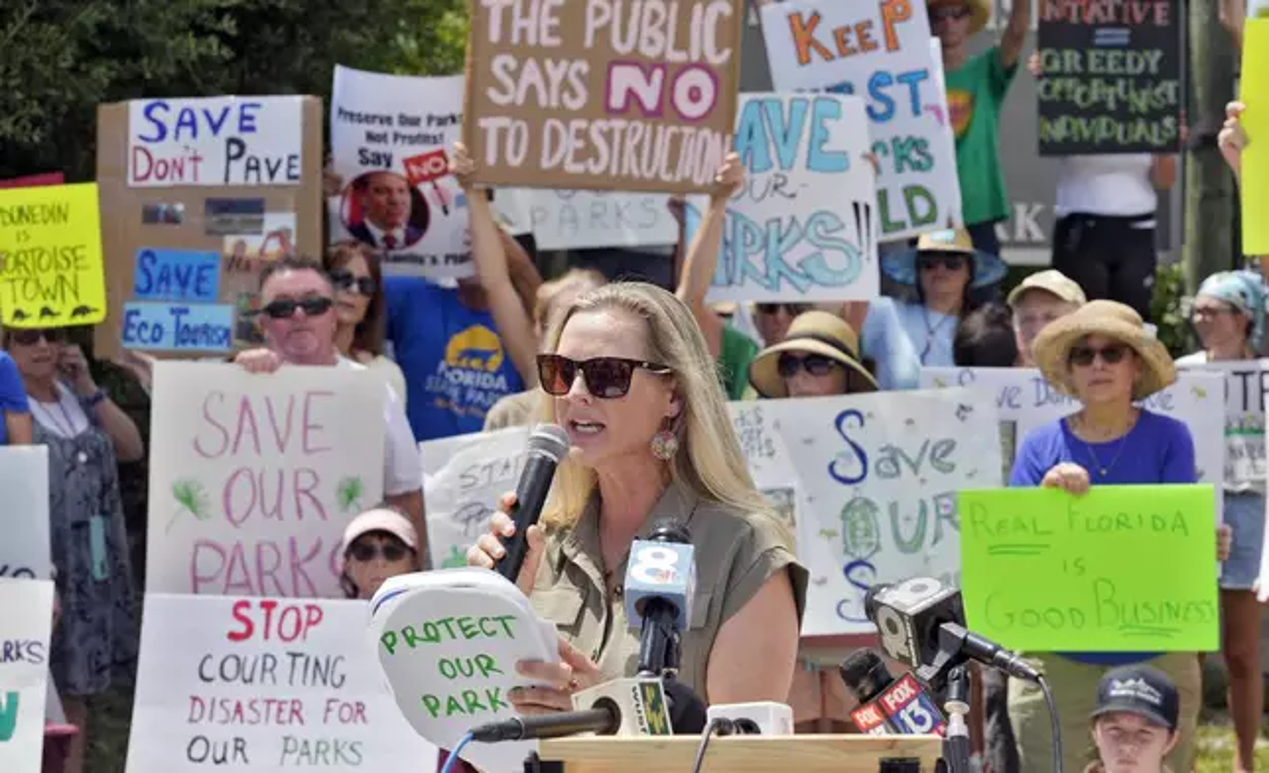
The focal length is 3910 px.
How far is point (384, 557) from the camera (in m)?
11.708
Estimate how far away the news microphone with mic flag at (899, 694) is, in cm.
511.2
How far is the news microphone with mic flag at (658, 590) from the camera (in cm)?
503.1
